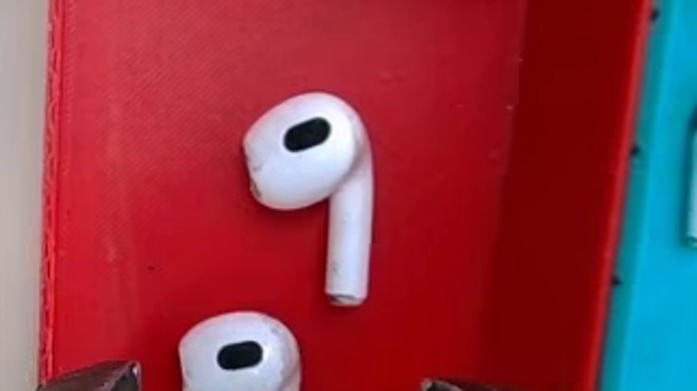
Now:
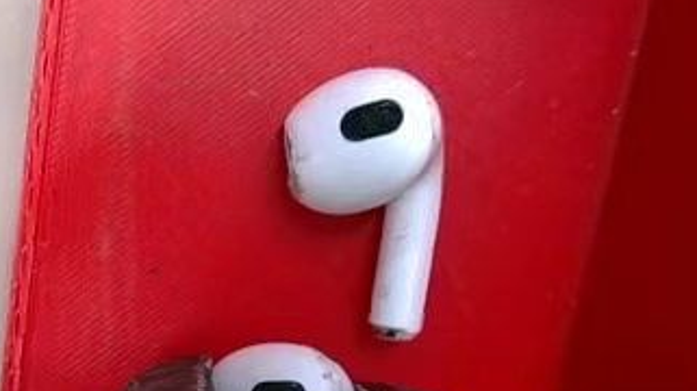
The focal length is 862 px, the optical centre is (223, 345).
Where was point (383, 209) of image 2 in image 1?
[327, 201]
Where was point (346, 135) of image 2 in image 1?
[288, 148]
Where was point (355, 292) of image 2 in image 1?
[312, 268]
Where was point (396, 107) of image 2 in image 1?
[325, 123]
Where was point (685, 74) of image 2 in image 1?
[551, 76]
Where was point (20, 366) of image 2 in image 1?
[52, 350]
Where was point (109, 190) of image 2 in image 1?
[110, 206]
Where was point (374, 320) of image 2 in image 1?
[329, 290]
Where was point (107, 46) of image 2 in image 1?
[100, 95]
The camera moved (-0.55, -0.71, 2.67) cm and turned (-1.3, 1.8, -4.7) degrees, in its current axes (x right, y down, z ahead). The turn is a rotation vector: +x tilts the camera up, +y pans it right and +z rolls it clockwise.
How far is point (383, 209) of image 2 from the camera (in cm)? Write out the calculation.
In image 1: (327, 201)
Lens distortion: small
Without the rotation = (327, 201) rotated by (1.3, -1.8, 4.7) degrees = (312, 189)
Shift in x = 312 − 383 = -71 px
Pixels from centre = 312 − 223 = 89 px
Depth = (focal length × move right − pixels from centre × move ahead) / shift = (862 × (-0.55) − 89 × 2.67) / (-71) = (-474.1 − 237.63) / (-71) = -711.73 / (-71) = 10.0 cm
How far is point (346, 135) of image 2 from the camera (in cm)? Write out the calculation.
In image 1: (288, 148)
Lens distortion: small
Without the rotation = (288, 148) rotated by (1.3, -1.8, 4.7) degrees = (278, 133)
Shift in x = 278 − 346 = -68 px
Pixels from centre = 278 − 223 = 55 px
Depth = (focal length × move right − pixels from centre × move ahead) / shift = (862 × (-0.55) − 55 × 2.67) / (-68) = (-474.1 − 146.85) / (-68) = -620.95 / (-68) = 9.1 cm
